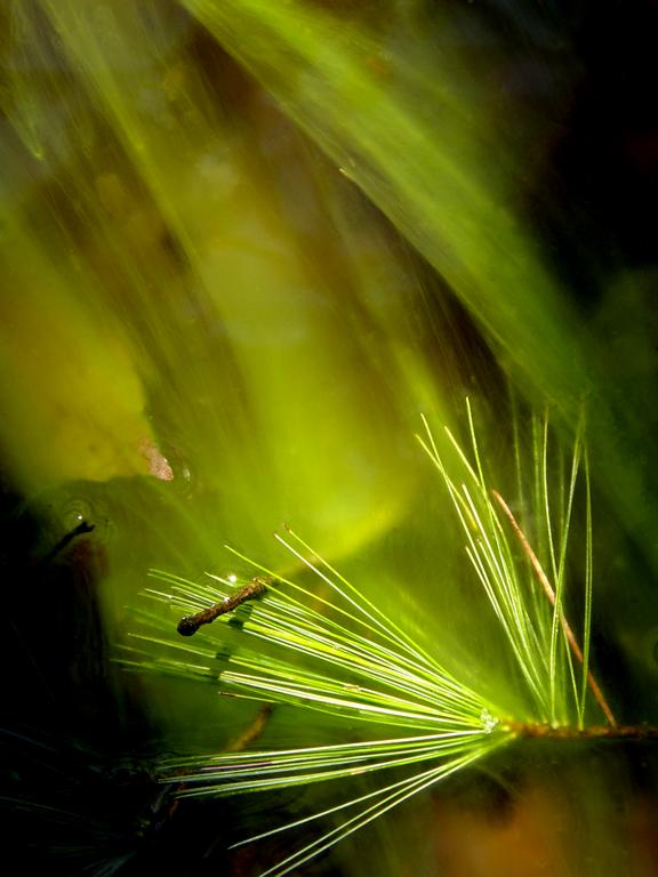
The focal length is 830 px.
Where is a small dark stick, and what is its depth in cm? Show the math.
Pixel: (223, 606)
Edges: (178, 632), (269, 580)
Apparent size = √((269 - 178)² + (632 - 580)²) = 105 px
Actual size ≈ 2.4 cm
Depth = focal length · actual size / apparent size = 830 · 2.4 / 105 = 19.0 cm
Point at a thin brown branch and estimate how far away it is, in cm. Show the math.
Pixel: (551, 600)
Edges: (494, 490), (615, 725)
Apparent size = √((615 - 494)² + (725 - 490)²) = 264 px
Actual size ≈ 6.6 cm
Depth = focal length · actual size / apparent size = 830 · 6.6 / 264 = 20.8 cm
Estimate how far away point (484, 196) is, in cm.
23.7
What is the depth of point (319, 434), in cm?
23.8
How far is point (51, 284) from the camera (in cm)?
24.4
